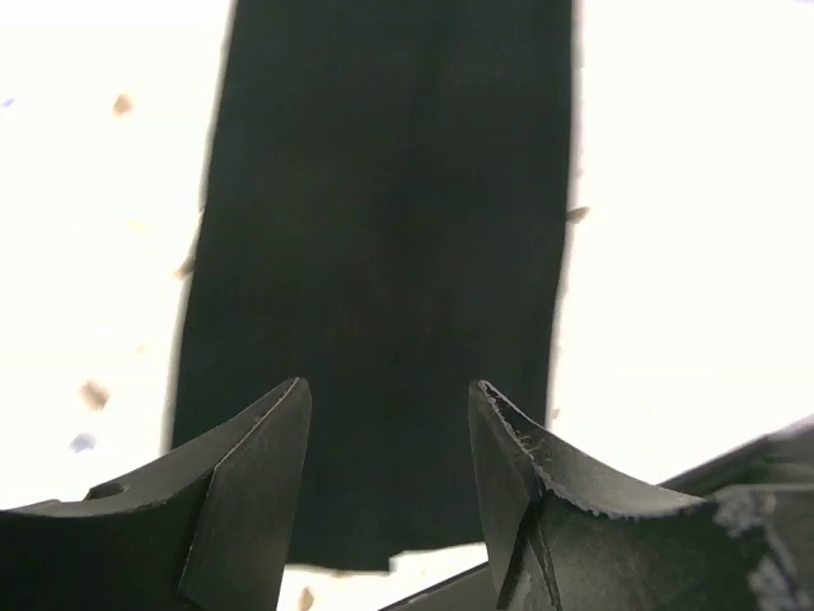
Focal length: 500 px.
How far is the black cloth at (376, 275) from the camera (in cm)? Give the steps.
True span: about 22.8 cm
Edges: (196, 256), (554, 295)
Apparent span = sqrt((554 - 196)^2 + (295 - 256)^2) = 360 px
Distance = focal length * true span / apparent span = 500 * 22.8 / 360 = 31.7 cm
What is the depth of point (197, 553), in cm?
7.1
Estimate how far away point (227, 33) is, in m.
0.259
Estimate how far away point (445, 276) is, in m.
0.311
